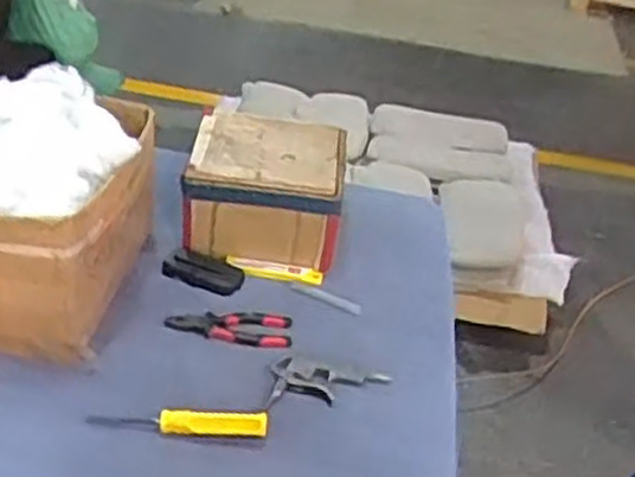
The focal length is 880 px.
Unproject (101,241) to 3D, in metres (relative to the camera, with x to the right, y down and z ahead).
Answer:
(-0.251, 0.003, 1.015)

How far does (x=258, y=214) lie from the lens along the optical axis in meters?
1.173

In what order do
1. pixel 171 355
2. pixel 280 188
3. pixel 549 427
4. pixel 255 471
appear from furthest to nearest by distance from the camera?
pixel 549 427, pixel 280 188, pixel 171 355, pixel 255 471

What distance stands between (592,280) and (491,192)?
38.8 cm

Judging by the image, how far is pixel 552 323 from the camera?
233.5 cm

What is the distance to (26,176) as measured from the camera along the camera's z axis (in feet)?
3.273

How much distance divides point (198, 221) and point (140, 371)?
0.803 feet

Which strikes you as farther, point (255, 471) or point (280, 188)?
point (280, 188)

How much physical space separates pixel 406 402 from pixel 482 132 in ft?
6.067

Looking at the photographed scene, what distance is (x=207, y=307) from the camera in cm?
114.1

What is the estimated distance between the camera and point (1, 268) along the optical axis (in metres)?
0.944

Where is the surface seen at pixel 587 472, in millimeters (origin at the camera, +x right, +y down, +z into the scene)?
(607, 528, 1989)

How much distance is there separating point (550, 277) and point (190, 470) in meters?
1.658

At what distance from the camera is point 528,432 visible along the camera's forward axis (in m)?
2.070

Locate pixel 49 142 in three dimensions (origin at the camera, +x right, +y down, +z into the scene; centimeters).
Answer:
(-31.6, -11.2, 102.6)

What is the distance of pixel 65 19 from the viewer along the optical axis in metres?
2.744

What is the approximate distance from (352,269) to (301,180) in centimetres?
14.3

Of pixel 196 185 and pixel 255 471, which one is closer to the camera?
pixel 255 471

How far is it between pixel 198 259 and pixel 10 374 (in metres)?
0.317

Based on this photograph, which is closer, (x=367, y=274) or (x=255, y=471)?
(x=255, y=471)

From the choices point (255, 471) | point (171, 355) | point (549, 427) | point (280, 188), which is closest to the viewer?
point (255, 471)

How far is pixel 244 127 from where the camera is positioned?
4.222ft

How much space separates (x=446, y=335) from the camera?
3.788 ft
